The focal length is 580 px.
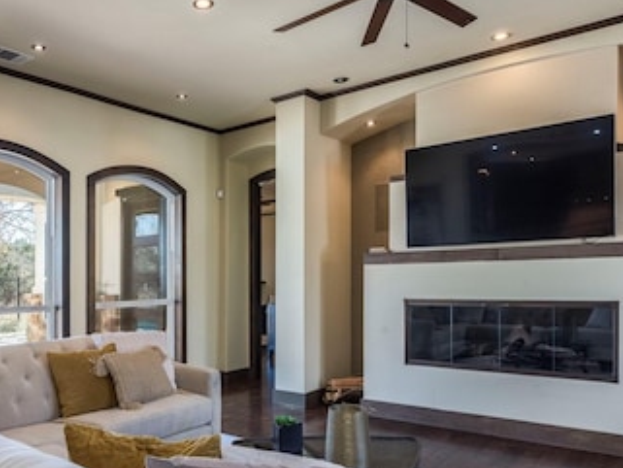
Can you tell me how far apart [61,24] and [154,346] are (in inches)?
93.9

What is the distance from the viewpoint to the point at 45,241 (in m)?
5.13

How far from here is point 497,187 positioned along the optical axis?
5.08m

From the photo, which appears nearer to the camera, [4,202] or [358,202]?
[4,202]

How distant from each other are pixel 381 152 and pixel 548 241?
2.20 m

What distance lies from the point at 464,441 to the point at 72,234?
3823 millimetres

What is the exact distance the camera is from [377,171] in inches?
259

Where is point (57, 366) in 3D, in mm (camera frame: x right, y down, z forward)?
(-1542, 800, 3283)

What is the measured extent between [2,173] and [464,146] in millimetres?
3999

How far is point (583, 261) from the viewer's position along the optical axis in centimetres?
473

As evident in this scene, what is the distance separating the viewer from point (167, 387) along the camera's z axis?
3634 millimetres

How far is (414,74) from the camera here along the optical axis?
5609 millimetres

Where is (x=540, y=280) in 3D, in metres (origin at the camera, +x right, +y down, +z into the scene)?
(1.73, 0.38, 4.87)

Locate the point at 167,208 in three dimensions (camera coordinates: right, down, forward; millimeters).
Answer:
(-1655, -284, 6494)

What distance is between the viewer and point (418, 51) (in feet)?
16.7

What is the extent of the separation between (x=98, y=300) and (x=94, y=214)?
2.90 feet

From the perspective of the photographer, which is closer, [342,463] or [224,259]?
[342,463]

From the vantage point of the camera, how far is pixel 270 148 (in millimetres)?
6945

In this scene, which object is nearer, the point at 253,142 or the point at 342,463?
the point at 342,463

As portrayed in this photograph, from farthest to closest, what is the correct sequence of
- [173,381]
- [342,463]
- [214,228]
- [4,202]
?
[214,228] → [4,202] → [173,381] → [342,463]

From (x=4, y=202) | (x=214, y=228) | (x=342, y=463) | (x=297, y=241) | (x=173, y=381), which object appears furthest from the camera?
(x=214, y=228)

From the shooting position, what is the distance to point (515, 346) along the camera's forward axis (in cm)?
496

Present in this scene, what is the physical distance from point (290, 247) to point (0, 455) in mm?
4691
